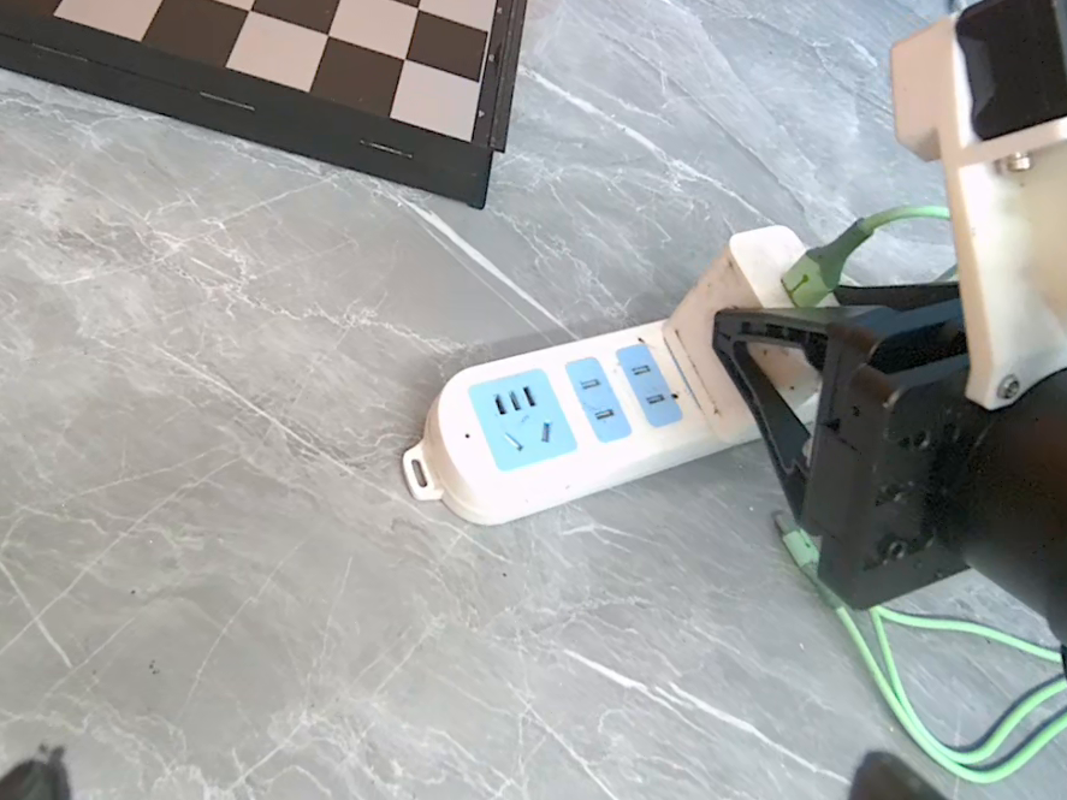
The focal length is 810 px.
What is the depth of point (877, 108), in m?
0.499
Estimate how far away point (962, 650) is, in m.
0.327
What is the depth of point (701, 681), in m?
0.295
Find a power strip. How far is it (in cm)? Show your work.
Pixel: (553, 424)
Endpoints: (590, 336), (657, 471)
Size in pixels = √((657 - 590)² + (471 - 336)²) = 151 px
True size ≈ 5.5 cm
Distance from the camera = focal length · true size / size in pixels = 810 · 5.5 / 151 = 29.5 cm
